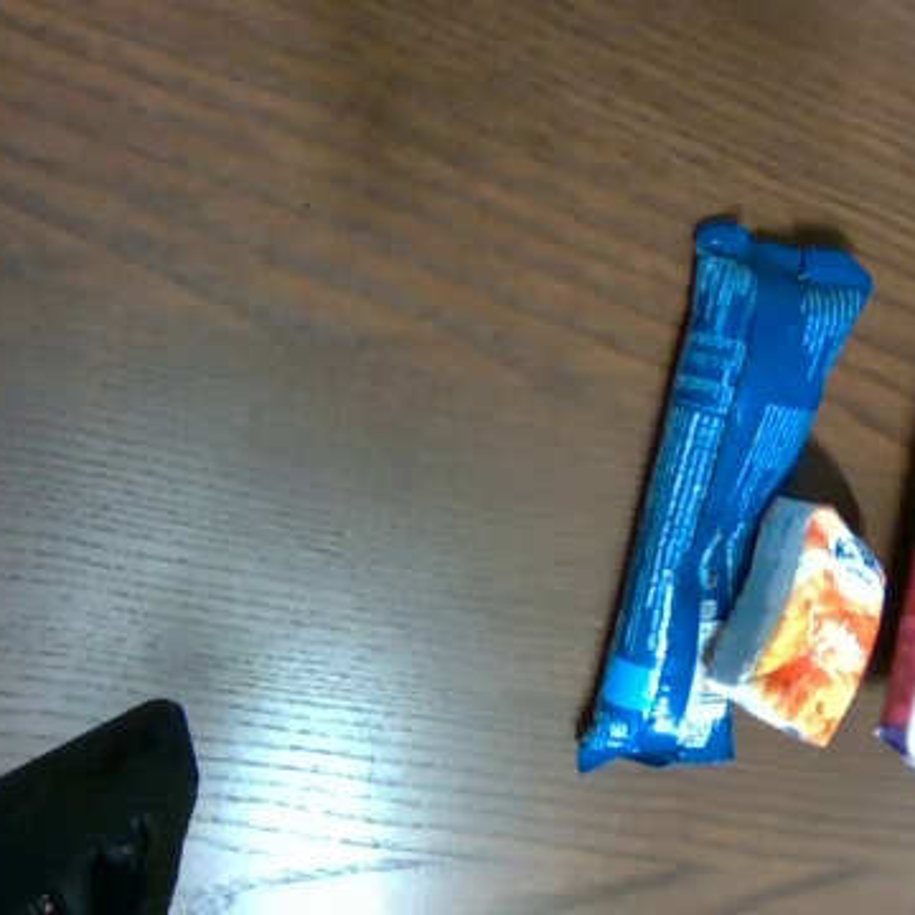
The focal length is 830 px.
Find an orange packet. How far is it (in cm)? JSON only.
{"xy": [804, 623], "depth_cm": 27.4}
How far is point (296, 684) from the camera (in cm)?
27.9
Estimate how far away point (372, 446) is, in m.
0.268
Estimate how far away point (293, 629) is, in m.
0.274
